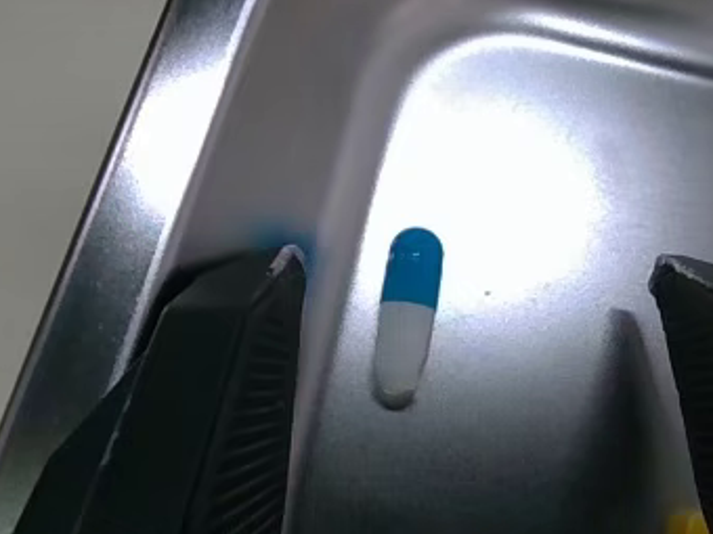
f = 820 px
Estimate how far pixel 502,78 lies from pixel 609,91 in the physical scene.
0.7in

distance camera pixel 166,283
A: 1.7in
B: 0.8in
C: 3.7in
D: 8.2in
C

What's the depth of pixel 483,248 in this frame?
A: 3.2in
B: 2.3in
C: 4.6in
C

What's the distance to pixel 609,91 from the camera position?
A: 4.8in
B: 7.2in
A

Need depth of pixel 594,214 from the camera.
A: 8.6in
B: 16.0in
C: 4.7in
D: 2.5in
C

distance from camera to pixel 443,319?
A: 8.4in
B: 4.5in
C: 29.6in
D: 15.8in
B

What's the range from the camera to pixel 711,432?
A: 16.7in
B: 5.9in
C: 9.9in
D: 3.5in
D

